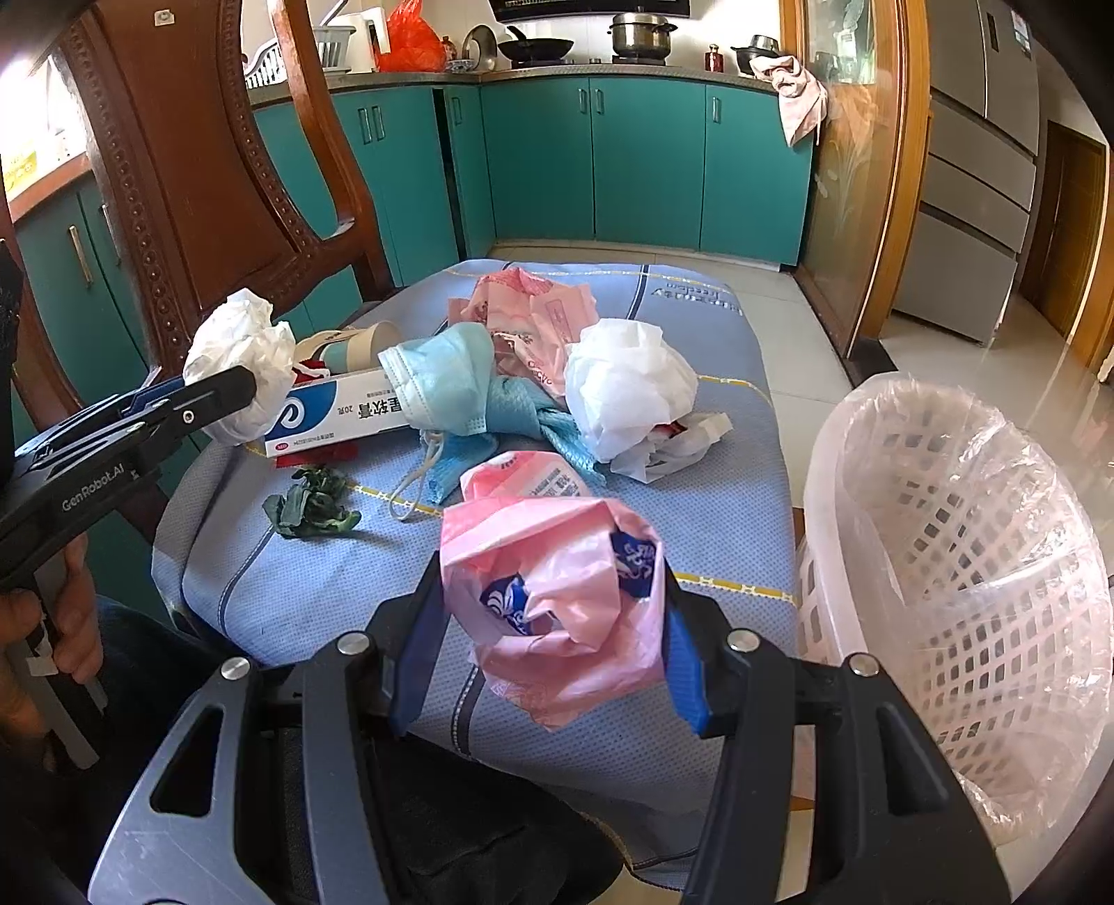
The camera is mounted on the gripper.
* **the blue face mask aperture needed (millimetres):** 51
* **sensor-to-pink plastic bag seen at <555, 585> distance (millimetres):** 94
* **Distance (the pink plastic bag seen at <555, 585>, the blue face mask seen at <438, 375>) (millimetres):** 150
